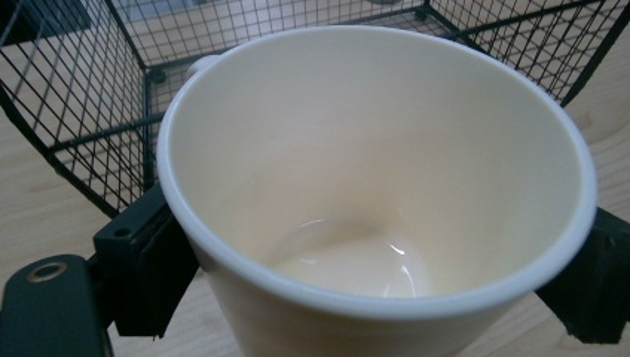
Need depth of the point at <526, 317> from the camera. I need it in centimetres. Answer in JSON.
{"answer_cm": 18}
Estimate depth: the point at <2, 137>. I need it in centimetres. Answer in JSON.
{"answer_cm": 29}
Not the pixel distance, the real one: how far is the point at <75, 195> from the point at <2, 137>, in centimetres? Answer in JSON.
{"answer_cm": 12}
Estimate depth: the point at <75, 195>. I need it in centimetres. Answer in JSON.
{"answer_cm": 24}
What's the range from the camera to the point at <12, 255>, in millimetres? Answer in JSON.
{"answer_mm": 217}
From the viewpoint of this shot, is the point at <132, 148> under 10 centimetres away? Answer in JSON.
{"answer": false}
